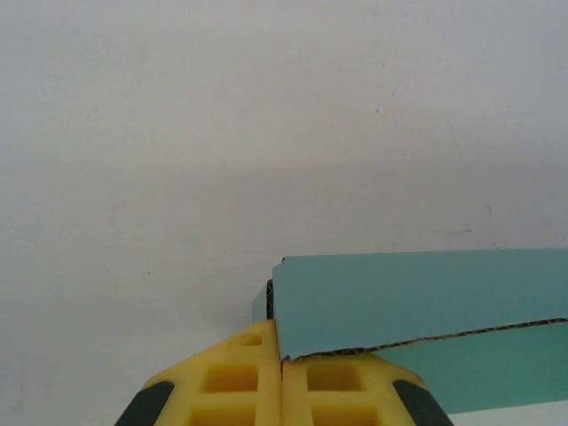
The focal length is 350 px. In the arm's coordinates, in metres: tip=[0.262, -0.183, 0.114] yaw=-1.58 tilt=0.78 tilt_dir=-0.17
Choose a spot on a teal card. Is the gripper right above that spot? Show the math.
Teal card: pixel (417, 302)
Spot straight below the gripper: (258, 332)
Offset right in the image: about 0.030 m
Offset up in the image: about 0.009 m
Image right, in the arm's axes = (cos(yaw), sin(yaw)) = (cos(-1.58), sin(-1.58)) = (-0.009, -1.000)
Image up, in the arm's axes = (-sin(yaw), cos(yaw)) = (1.000, -0.009)
Move = offset right * image right + offset up * image up = 0.030 * (-0.009, -1.000) + 0.009 * (1.000, -0.009) = (0.009, -0.030) m
Goal = tip + move = (0.262, -0.183) + (0.009, -0.030) = (0.271, -0.213) m
Length of the move = sqrt(0.009^2 + (-0.030)^2) = 0.031 m
Lined up (within 0.02 m)? 0.031 >= 0.02, so no
